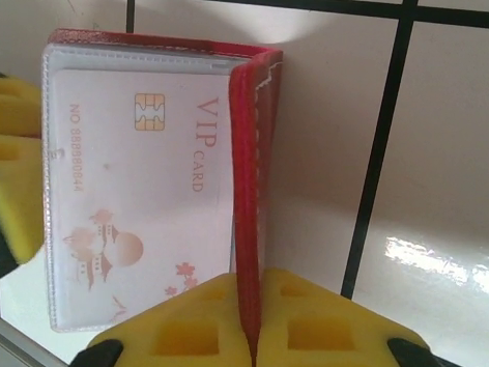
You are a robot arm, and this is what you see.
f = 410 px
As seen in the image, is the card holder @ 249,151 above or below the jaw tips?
Above
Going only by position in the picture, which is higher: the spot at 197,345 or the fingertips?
The fingertips
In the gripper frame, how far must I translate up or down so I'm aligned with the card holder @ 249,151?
Up 0.040 m
